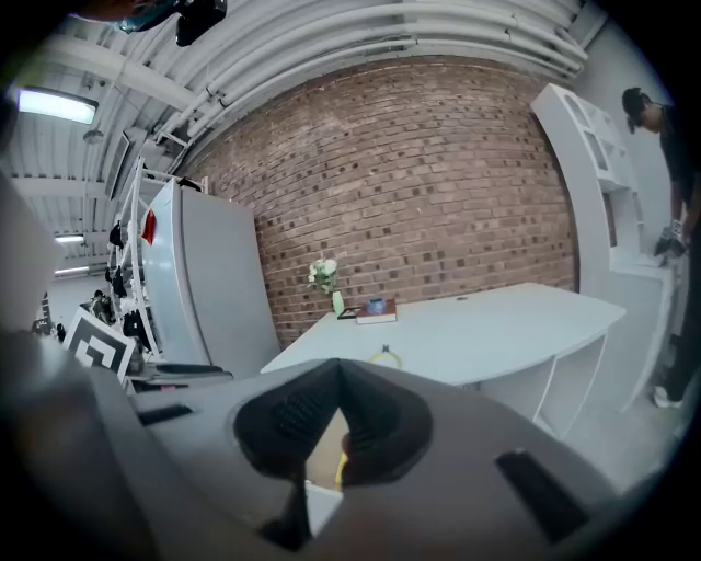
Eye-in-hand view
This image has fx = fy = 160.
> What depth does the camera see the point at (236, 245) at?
0.789 metres from the camera.
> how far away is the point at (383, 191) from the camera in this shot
It's 0.811 metres away.
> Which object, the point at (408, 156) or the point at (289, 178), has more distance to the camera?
It's the point at (289, 178).
